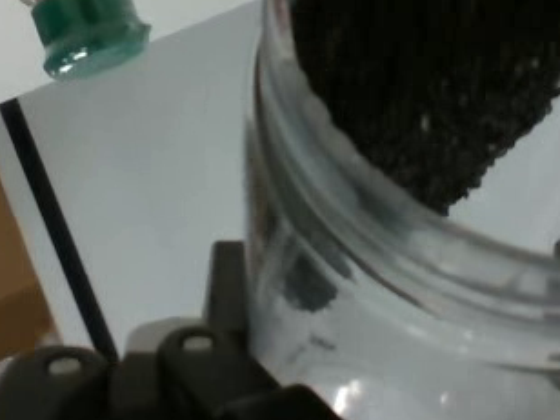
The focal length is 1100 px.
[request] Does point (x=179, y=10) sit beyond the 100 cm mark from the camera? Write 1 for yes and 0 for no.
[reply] 0
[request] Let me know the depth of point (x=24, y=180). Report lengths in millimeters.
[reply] Depth: 1027 mm.
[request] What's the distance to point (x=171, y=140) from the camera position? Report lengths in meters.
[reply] Looks like 0.980 m.
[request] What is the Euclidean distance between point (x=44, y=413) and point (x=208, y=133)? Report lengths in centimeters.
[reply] Around 85.8 cm.
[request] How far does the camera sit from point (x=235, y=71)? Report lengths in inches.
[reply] That's 38.1 in.
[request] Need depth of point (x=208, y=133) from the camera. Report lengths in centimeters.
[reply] Depth: 97.9 cm.
